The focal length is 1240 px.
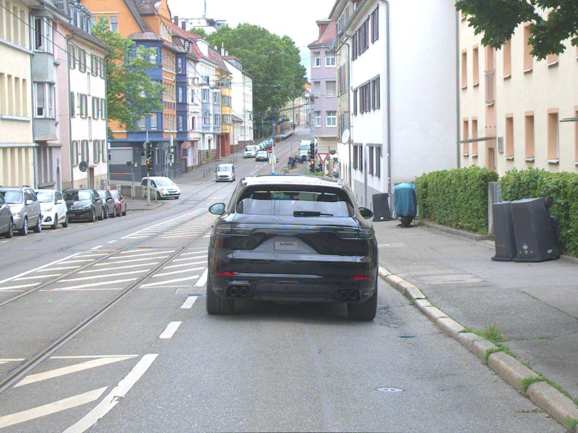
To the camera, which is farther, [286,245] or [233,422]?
[286,245]

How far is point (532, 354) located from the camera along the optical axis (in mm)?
10280

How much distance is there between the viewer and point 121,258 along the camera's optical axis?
2453 cm

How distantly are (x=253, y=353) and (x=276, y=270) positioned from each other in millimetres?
2283

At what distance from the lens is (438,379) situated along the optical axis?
9.89 meters

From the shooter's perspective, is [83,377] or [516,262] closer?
[83,377]

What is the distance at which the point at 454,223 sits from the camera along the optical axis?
112 feet

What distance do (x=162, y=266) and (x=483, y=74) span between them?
26341 millimetres

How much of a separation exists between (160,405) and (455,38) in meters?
42.8

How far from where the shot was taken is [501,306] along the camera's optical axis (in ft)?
46.6

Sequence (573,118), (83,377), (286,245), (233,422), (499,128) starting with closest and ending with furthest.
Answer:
(233,422), (83,377), (286,245), (573,118), (499,128)

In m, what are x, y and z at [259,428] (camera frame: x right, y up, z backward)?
(-0.19, -1.33, -7.80)

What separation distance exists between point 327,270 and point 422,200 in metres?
25.1

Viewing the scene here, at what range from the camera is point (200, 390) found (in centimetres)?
910

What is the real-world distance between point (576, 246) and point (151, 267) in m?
7.41

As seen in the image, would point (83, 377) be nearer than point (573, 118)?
Yes

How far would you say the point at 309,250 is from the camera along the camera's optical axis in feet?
43.0

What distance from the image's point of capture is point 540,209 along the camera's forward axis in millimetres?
20041

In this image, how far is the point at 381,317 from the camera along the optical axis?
14.0 meters

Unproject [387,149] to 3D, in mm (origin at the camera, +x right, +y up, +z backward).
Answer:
(4288, 2892, -54161)

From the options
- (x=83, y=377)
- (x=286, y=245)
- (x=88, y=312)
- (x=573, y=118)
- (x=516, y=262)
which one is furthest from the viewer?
(x=573, y=118)

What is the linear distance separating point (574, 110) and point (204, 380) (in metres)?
24.0

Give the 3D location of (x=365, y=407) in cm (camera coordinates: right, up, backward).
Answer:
(53, -132, -861)
